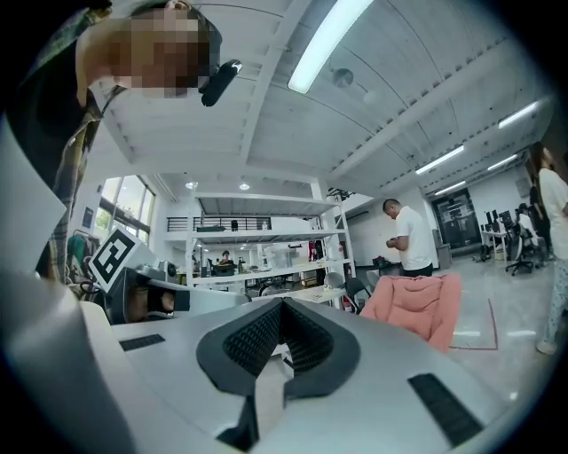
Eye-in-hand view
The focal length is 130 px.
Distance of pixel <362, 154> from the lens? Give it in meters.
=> About 2.030 meters.
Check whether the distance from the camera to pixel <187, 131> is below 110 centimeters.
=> No.
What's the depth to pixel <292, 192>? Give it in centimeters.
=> About 518.8 centimeters.
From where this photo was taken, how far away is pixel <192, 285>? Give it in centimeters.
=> About 103.6 centimeters.
